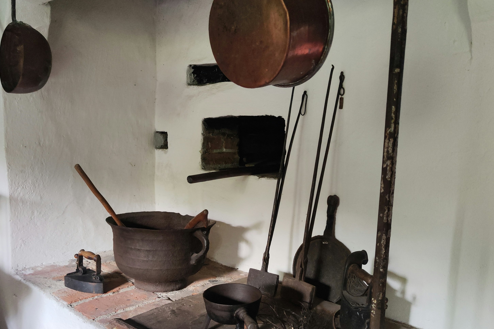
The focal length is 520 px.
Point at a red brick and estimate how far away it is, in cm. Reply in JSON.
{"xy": [115, 303], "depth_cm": 195.9}
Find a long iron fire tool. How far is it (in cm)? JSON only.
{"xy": [297, 283], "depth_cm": 186.0}
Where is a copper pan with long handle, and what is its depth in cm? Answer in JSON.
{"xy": [22, 48], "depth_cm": 199.8}
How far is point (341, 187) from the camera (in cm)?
191.1
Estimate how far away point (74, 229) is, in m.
2.431
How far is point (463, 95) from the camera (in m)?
1.608
